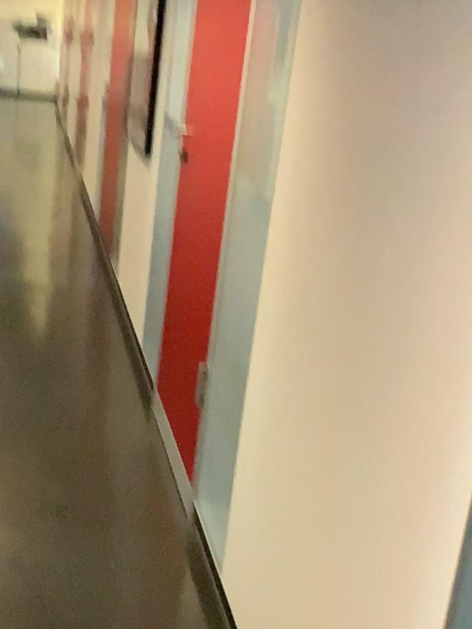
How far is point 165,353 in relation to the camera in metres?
3.78

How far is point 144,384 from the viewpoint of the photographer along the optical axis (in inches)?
165

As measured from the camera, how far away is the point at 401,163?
1713 mm

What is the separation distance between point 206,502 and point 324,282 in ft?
3.51

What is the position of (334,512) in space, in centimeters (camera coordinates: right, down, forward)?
(17, 34, 188)

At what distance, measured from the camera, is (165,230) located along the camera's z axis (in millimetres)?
3978

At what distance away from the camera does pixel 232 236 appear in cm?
299

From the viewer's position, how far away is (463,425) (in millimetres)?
1392

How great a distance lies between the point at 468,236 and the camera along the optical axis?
1.43 metres

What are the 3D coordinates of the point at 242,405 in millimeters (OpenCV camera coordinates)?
(16, 221, 2665)

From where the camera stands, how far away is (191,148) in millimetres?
3644

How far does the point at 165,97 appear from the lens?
425 centimetres

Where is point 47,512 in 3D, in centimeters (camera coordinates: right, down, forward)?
(-56, 59, 320)
